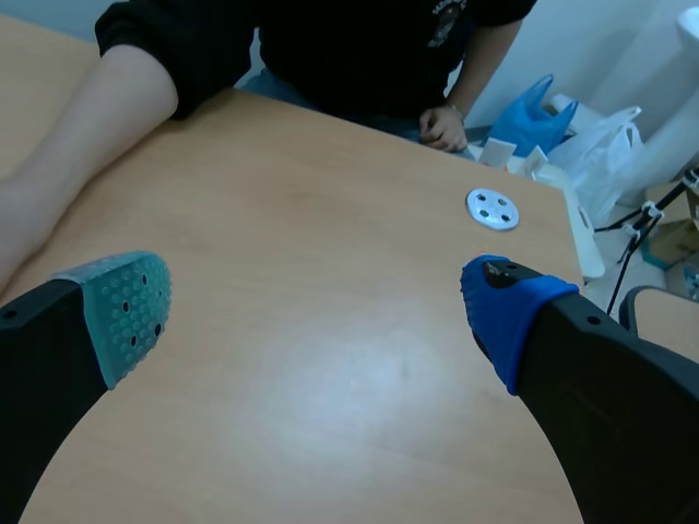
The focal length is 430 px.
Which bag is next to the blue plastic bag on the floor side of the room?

A white plastic bag

0.7 m — is the surface at column 678, row 214 closer than that to the camera? Answer yes or no.

No.

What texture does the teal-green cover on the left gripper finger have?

Small raised bumps

Can you tell how far the surface at column 481, row 490 is from the camera in m? Digits only.

0.34

Say the depth of the surface at column 563, row 175. Report lengths in m. Digits only.

1.63

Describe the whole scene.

A gripper with two black fingers, one tipped in teal-green and the other in blue, reaches over a light wooden table. A round white piece with holes lies near the table's edge, and a person in a black top sits on the far side. Plastic bags, cardboard boxes and a black stand can be seen in the background on the right.

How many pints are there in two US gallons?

16 pints

